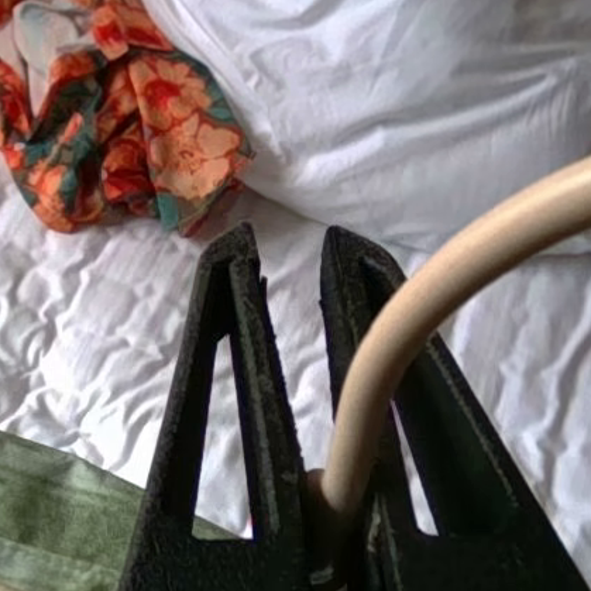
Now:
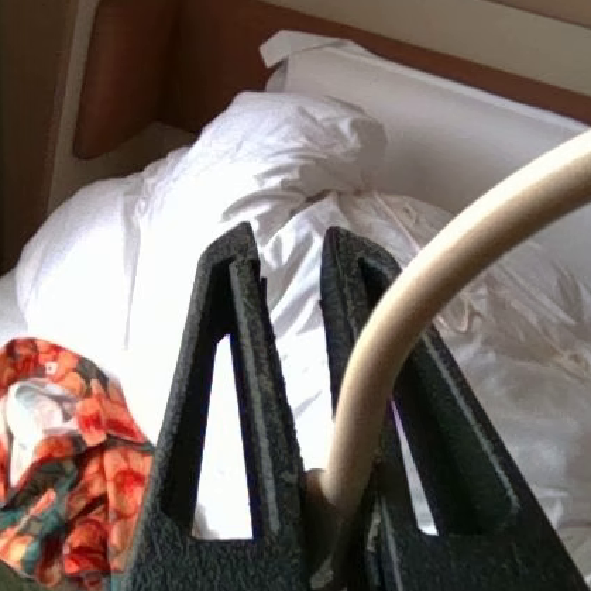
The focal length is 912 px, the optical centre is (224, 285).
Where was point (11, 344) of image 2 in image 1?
out of view
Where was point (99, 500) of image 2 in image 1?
[131, 116]
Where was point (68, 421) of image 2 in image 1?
[83, 35]
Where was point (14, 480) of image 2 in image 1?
[36, 109]
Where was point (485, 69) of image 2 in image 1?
out of view
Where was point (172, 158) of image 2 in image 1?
out of view
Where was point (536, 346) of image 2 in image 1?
out of view
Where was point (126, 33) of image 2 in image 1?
out of view
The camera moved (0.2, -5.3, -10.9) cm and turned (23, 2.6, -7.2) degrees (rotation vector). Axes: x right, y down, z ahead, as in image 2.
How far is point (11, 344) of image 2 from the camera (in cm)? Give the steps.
Match in image 1: out of view, so can't triangulate
Depth: about 130.2 cm
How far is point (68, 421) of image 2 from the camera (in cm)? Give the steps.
Match in image 1: (83, 35)
Lens distortion: small
Without the rotation = (83, 35) rotated by (-23, -2.6, 7.2) degrees = (54, 389)
Shift in y = 389 - 421 = -32 px
Pixels from centre = 389 - 285 = 104 px
Depth = (focal length * move down - pixels from centre * move ahead) / shift = (912 * (-5.3) - 104 * (-10.9)) / (-32) = (-4833.6 - (-1133.6)) / (-32) = -3700 / (-32) = 115.6 cm
